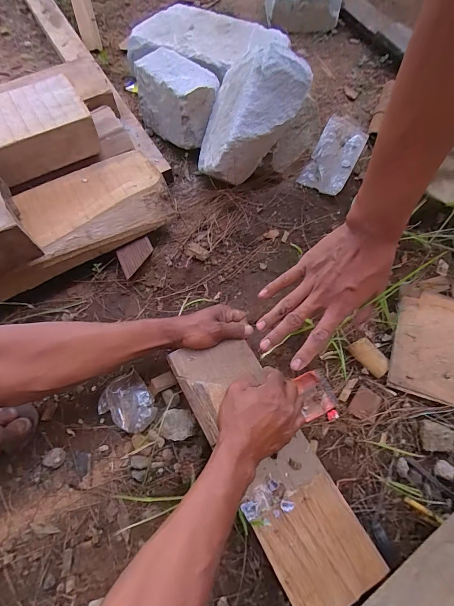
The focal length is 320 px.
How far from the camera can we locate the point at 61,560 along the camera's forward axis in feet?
1.46

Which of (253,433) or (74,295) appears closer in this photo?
(253,433)

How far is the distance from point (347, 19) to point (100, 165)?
851mm

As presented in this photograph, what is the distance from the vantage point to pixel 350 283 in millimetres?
365

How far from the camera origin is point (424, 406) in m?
0.54

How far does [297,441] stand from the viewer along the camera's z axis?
17.59 inches

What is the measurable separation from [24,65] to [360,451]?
1.16 meters

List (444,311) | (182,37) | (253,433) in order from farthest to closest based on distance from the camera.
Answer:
(182,37) > (444,311) > (253,433)

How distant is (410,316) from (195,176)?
1.681 ft

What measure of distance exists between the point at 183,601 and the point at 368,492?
33.7 cm

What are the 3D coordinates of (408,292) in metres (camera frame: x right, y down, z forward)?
(0.334, -0.019, 0.602)

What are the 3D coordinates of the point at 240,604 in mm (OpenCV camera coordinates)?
(17, 403, 431)

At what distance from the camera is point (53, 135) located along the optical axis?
20.36 inches

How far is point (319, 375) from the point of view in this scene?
1.849 ft

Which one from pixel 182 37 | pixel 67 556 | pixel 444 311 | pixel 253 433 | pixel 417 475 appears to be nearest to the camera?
pixel 253 433

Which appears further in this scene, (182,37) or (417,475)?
(182,37)

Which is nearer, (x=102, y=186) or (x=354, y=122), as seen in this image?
(x=102, y=186)

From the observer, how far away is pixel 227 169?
0.57 metres

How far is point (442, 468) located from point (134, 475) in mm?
475

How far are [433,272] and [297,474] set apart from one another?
19.11 inches

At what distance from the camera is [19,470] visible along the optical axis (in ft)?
1.59

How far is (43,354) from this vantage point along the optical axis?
362 millimetres

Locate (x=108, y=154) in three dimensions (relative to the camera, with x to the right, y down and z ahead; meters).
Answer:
(-0.223, -0.279, 0.593)
